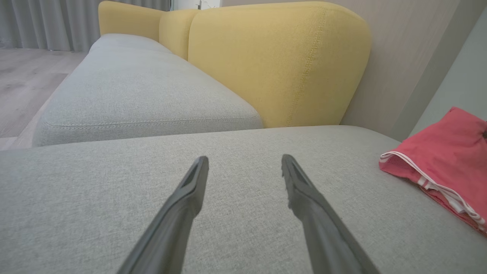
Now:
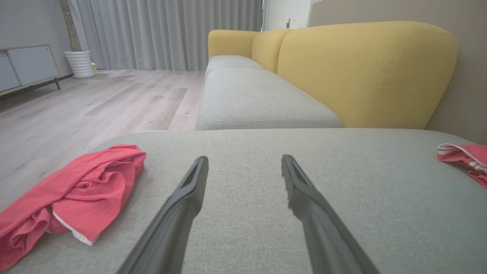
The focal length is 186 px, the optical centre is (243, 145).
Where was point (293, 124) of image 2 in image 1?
[203, 125]
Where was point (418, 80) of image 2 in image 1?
[338, 71]
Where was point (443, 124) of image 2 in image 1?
[356, 118]
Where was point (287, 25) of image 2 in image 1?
[199, 7]
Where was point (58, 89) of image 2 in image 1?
out of view
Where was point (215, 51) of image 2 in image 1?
[107, 28]
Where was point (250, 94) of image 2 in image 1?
[138, 81]
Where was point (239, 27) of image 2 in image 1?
[142, 4]
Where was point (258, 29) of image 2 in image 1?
[166, 9]
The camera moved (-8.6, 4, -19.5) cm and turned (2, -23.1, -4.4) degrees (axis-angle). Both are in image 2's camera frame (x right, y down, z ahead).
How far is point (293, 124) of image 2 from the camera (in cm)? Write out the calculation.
Match in image 1: (203, 125)
Lens distortion: small
With the camera's turn undone = (203, 125) rotated by (-2, 23.1, 4.4) degrees = (280, 132)
Disparity in x = 280 - 293 = -13 px
Pixels from centre = 280 - 243 = 37 px
Depth = (focal length × move right - pixels from centre × move ahead) / disparity = (186 × (-8.6) - 37 × (-19.5)) / (-13) = (-1599.6 - (-721.5)) / (-13) = -878.1 / (-13) = 67.5 cm
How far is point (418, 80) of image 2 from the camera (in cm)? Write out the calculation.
Match in image 1: (338, 71)
Lens distortion: too large to triangulate
Estimated depth ≈ 59.7 cm
